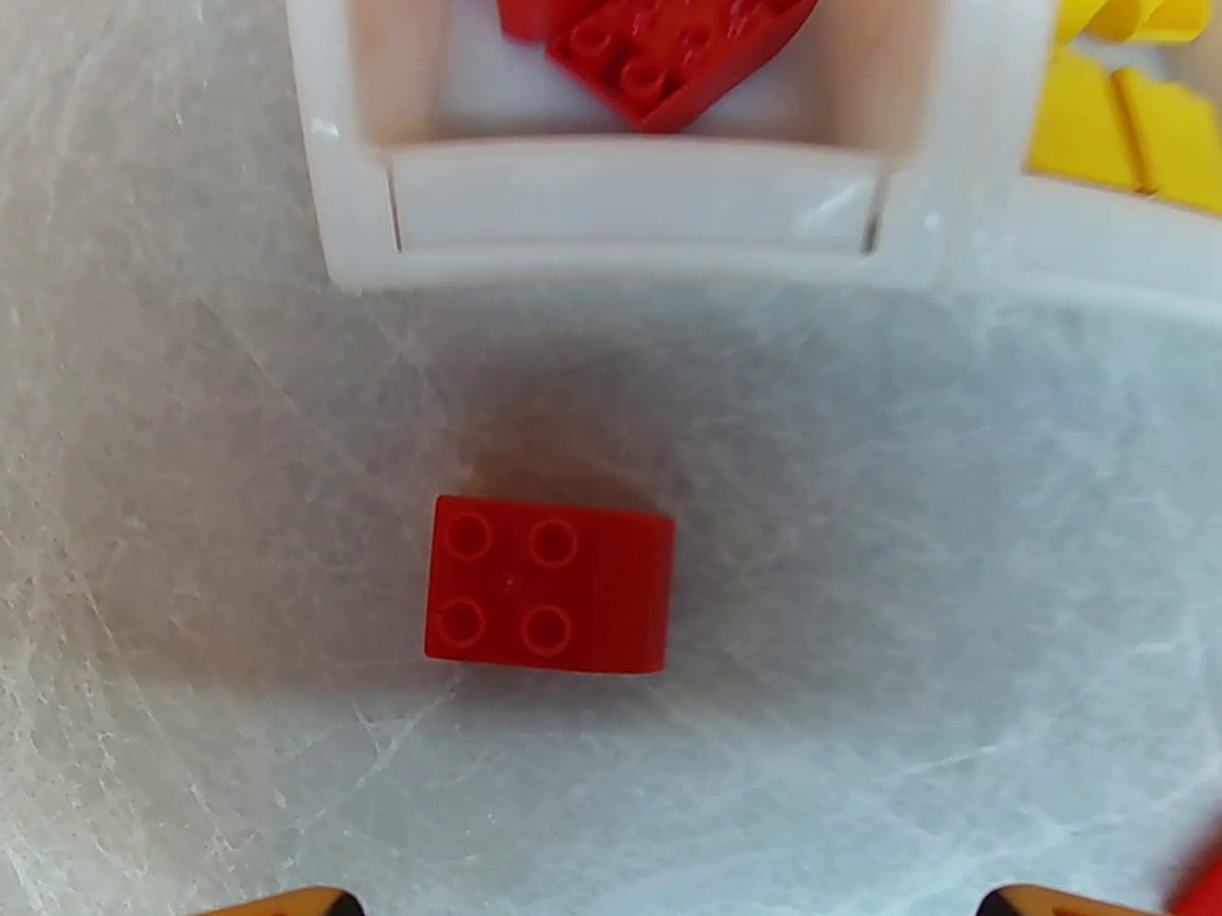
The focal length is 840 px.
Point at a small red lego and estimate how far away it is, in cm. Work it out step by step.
Position in the image: (533, 586)
Edges: (430, 576), (669, 597)
Apparent span = √((669 − 430)² + (597 − 576)²) = 240 px
True span ≈ 4.8 cm
Distance from the camera = focal length × true span / apparent span = 840 × 4.8 / 240 = 16.8 cm
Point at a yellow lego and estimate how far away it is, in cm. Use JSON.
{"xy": [1175, 131], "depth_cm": 15.8}
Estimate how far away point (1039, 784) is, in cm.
17.8
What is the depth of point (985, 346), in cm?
18.6
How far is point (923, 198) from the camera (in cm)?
14.1
